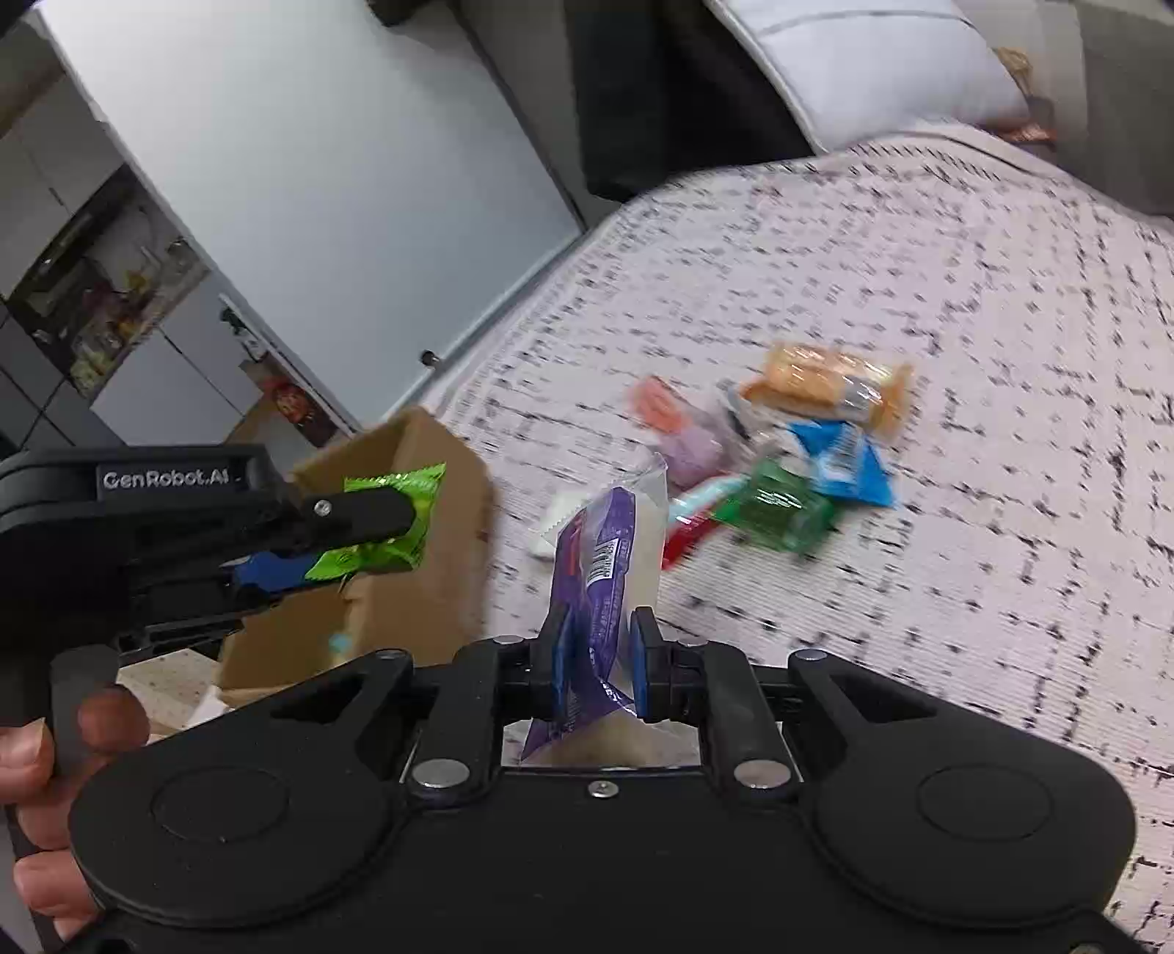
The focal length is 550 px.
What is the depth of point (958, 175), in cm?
34.8
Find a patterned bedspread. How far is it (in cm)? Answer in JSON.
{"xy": [1012, 588], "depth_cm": 18.4}
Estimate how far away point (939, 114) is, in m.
0.378
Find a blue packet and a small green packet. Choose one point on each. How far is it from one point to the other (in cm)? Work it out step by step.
Blue packet: at (845, 465), depth ~ 24.3 cm
Small green packet: at (776, 508), depth ~ 25.0 cm
Difference across the image ~ 3.9 cm
Depth difference = 25.0 - 24.3 = 0.7 cm
Distance = sqrt(difference across the image**2 + depth difference**2) = sqrt(3.9**2 + 0.7**2) = 4.0 cm
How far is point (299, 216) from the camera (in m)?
1.041
